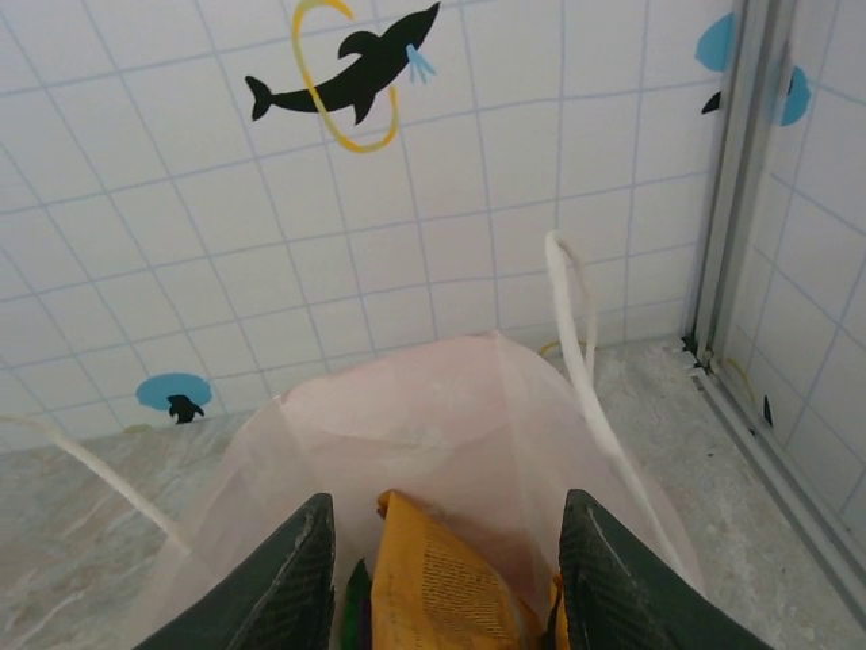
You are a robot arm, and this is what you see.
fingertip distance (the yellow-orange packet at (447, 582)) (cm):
20.6
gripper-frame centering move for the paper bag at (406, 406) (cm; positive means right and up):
(-1.9, -7.6)
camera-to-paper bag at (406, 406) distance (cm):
25.9
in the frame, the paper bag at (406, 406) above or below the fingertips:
above
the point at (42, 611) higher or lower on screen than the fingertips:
lower
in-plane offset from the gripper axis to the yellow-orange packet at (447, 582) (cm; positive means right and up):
(0.1, -16.8)
